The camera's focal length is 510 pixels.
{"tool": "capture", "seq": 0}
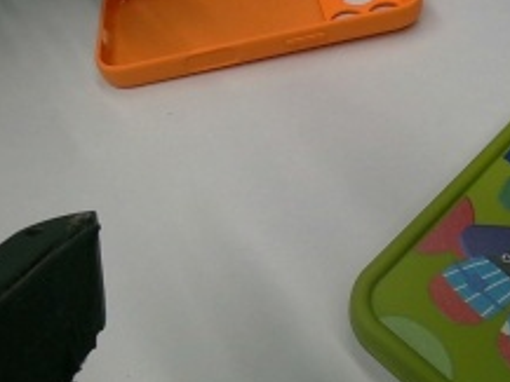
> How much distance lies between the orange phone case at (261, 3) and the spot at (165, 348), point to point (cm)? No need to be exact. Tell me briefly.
Around 18 centimeters.
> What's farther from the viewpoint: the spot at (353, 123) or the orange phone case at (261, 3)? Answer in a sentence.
That's the orange phone case at (261, 3).
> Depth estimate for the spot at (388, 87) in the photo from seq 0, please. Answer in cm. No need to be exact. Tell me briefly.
21 centimeters or so.
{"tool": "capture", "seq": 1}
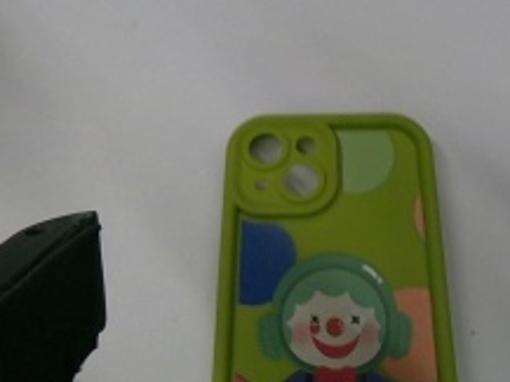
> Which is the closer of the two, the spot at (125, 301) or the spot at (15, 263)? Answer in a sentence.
The spot at (15, 263) is closer.
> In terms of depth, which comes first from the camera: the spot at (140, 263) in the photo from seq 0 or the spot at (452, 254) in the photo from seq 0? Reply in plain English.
Going with the spot at (452, 254) in the photo from seq 0.
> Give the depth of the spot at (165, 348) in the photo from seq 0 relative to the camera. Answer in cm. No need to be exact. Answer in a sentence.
I'd say 16 centimeters.
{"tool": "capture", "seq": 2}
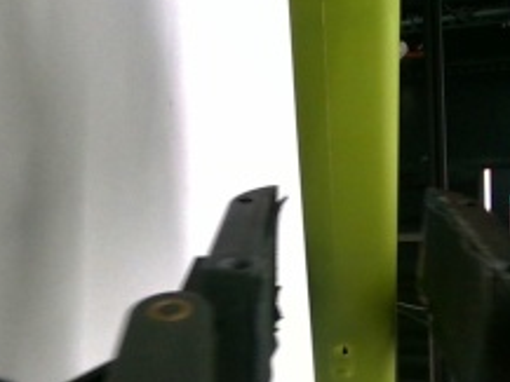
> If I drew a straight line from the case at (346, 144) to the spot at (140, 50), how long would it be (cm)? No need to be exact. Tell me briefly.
Roughly 14 centimeters in a straight line.
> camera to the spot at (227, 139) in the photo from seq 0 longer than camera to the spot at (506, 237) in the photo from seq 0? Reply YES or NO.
YES
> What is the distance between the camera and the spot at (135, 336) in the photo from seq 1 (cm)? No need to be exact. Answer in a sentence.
I'd say 18 centimeters.
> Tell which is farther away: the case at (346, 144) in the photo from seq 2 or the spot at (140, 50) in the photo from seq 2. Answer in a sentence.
The spot at (140, 50) in the photo from seq 2 is more distant.
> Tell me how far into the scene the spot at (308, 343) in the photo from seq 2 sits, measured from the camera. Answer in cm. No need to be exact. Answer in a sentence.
I'd estimate 42 centimeters.
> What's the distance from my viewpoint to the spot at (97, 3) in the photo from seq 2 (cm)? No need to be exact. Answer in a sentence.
The spot at (97, 3) in the photo from seq 2 sits about 18 centimeters away.
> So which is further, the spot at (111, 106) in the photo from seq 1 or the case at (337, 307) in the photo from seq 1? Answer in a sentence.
I'd go with the spot at (111, 106) in the photo from seq 1.
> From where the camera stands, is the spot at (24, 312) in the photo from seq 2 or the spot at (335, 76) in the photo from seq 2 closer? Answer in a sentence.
Pretty sure it's the spot at (335, 76) in the photo from seq 2.
